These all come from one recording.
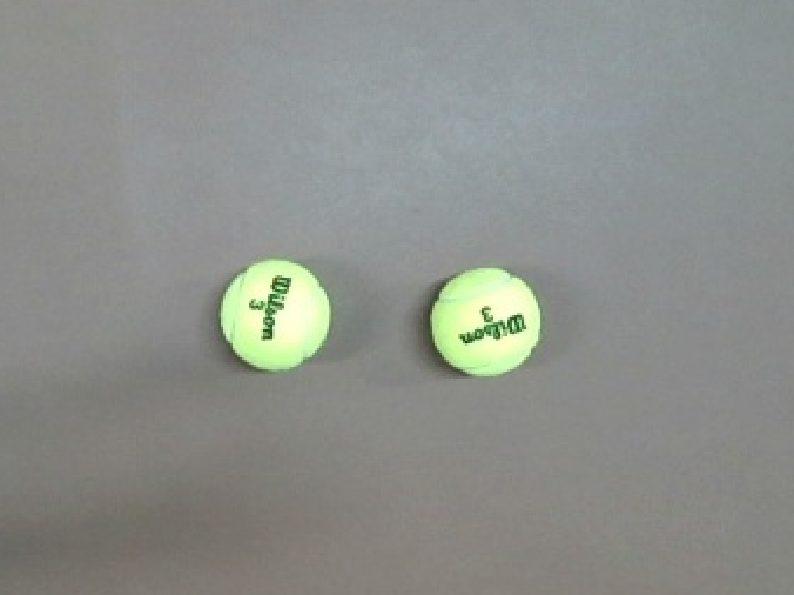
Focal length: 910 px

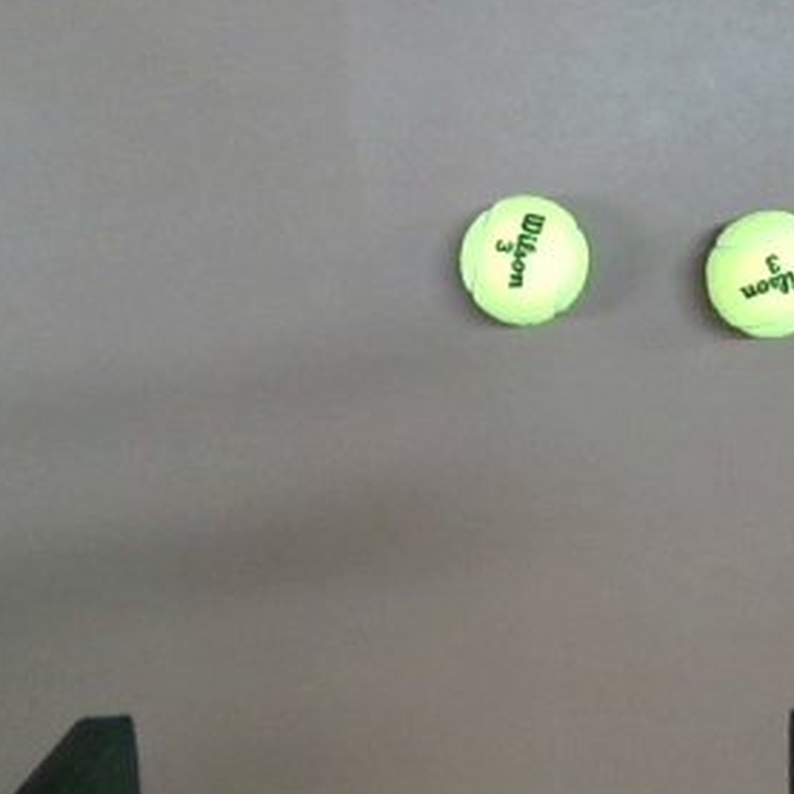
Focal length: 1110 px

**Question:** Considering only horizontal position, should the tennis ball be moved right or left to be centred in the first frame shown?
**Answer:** right

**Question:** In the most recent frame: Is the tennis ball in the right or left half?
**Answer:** right

